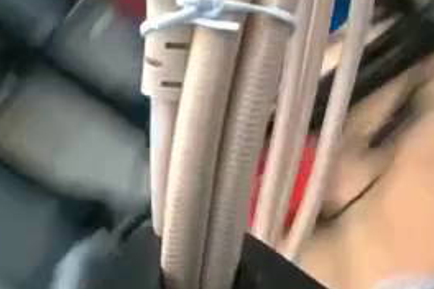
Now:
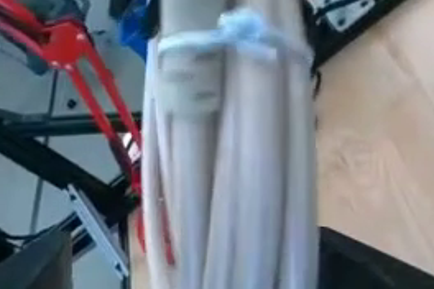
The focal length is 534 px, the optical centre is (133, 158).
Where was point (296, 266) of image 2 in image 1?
moved
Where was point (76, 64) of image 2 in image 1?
hidden
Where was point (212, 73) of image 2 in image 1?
moved
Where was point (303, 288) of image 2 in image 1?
moved
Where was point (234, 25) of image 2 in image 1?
moved
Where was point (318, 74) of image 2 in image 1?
out of view
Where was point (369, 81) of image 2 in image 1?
out of view
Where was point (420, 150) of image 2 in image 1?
out of view
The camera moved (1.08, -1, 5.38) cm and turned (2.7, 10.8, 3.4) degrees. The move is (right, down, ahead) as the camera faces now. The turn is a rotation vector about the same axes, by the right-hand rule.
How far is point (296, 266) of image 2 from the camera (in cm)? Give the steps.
Same point in image 1: it moved, so can't triangulate
Depth ~ 9.4 cm
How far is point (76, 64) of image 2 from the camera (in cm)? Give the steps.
Same point in image 1: hidden, so can't triangulate
Depth ~ 55.9 cm
